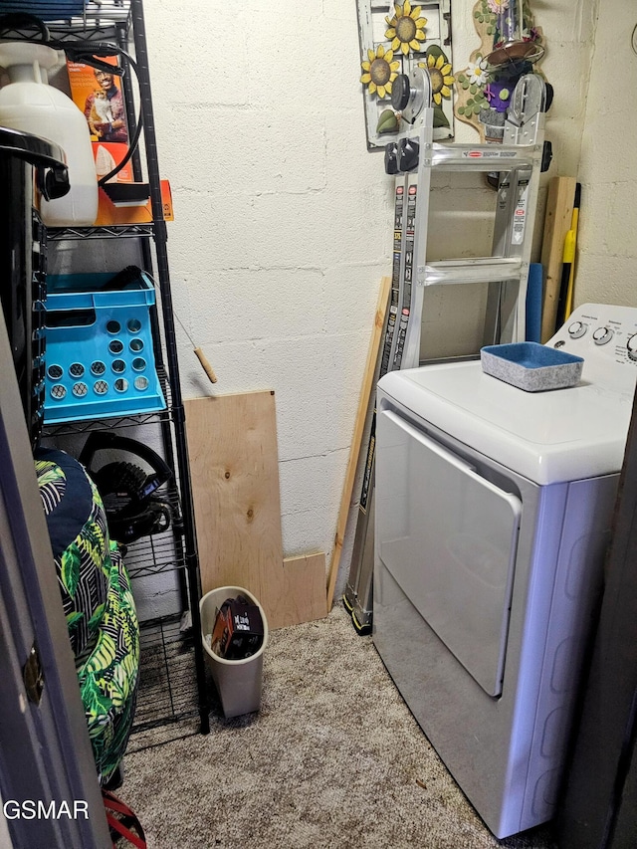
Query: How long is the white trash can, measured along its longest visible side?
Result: 34 centimetres
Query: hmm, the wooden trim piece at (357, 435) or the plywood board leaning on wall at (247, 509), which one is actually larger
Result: The wooden trim piece
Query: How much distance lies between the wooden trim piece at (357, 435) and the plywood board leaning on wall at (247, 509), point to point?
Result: 42 centimetres
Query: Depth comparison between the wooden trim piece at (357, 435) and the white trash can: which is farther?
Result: The wooden trim piece
